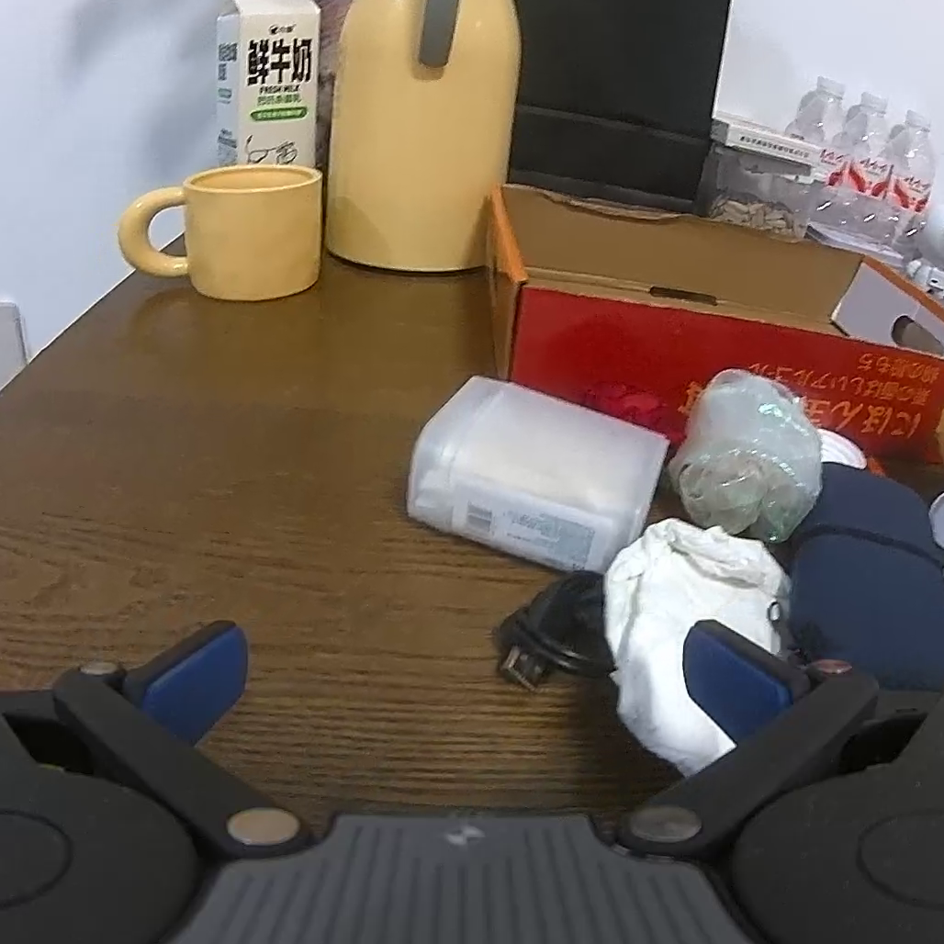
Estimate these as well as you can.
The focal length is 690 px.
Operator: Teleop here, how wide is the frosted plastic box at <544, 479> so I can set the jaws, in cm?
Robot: 8.3
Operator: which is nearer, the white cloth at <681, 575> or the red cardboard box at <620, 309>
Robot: white cloth
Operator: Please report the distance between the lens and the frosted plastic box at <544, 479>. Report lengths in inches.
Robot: 9.1
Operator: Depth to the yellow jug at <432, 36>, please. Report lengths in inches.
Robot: 15.0
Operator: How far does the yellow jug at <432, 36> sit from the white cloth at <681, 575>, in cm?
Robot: 36.4
